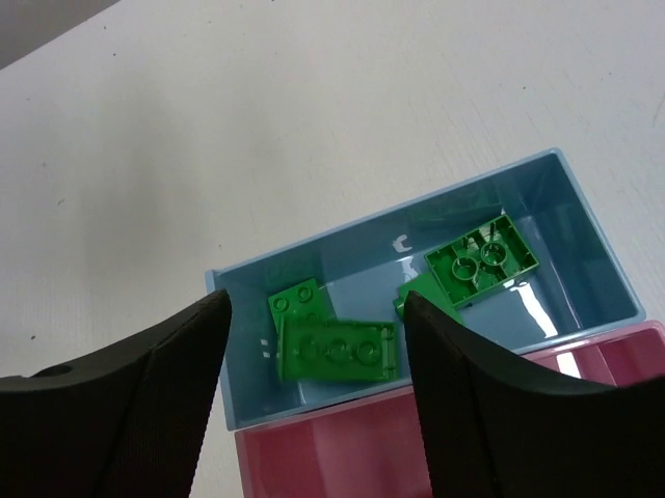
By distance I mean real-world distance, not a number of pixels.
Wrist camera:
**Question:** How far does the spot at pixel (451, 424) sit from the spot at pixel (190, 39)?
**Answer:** 388 millimeters

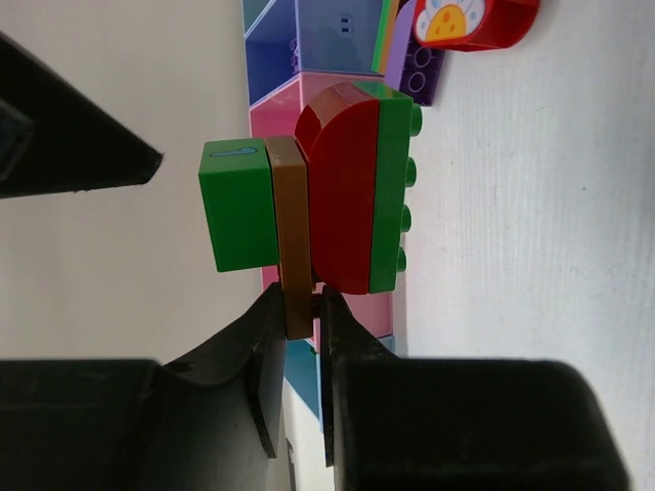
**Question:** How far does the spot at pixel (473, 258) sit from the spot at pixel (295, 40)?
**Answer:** 311 millimeters

